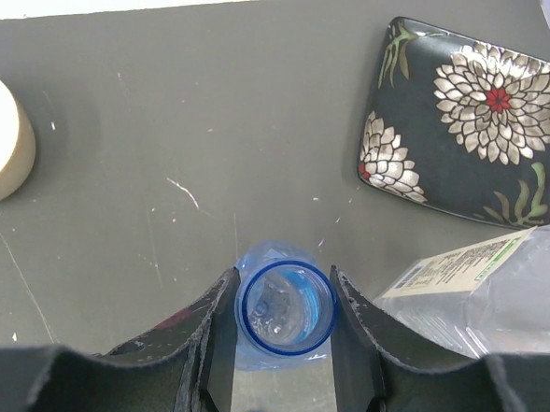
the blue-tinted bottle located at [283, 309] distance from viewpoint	143 millimetres
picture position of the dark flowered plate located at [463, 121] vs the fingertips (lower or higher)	higher
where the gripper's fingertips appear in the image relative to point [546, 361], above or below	above
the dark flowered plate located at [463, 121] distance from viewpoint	373 millimetres
